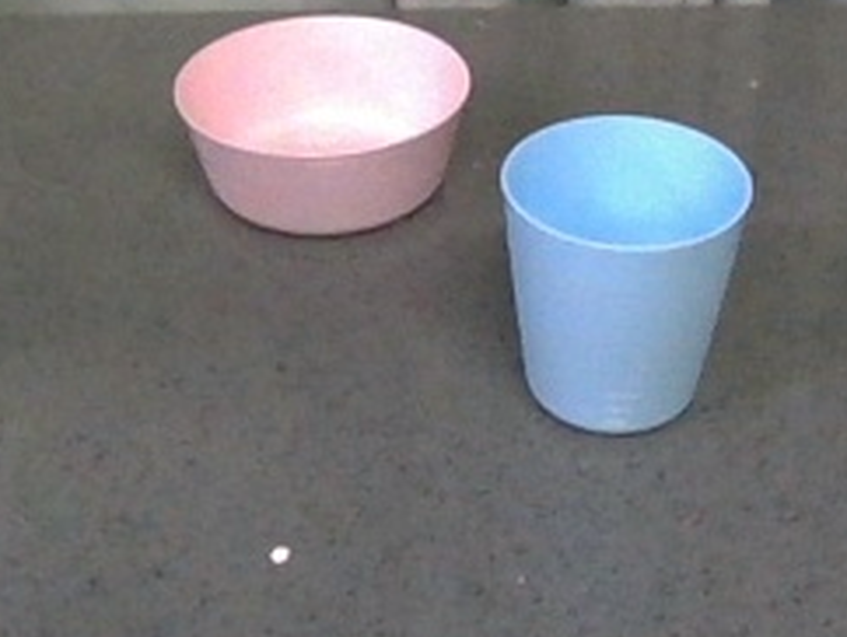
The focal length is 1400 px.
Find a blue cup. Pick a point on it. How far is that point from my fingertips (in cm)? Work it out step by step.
Where the fingertips would meet: at (527, 557), depth ≈ 10.0 cm
Blue cup: at (621, 208), depth ≈ 47.3 cm
Ahead = object depth − fingertip depth = 47.3 − 10.0 = 37.3 cm
Right of the fingertips ≈ 6.1 cm
Down from the fingertips ≈ -3.5 cm
Distance = √(ahead² + right² + down²) = √(37.3² + 6.1² + (-3.5)²) = 38.0 cm
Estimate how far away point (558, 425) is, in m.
0.46
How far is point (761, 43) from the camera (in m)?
0.71
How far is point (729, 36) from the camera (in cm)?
71.5
